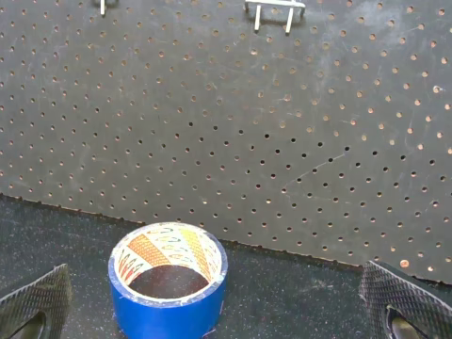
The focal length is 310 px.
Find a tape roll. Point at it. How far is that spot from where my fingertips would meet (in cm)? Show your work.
Where the fingertips would meet: pixel (217, 267), depth ≈ 9.9 cm
Tape roll: pixel (163, 245), depth ≈ 28.0 cm
Ahead = object depth − fingertip depth = 28.0 − 9.9 = 18.1 cm
Right of the fingertips ≈ -4.9 cm
Down from the fingertips ≈ 3.5 cm
Distance = √(ahead² + right² + down²) = √(18.1² + (-4.9)² + 3.5²) = 19.1 cm
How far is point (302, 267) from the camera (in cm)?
31.4
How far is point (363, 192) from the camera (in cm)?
30.8
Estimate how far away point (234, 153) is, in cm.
32.0
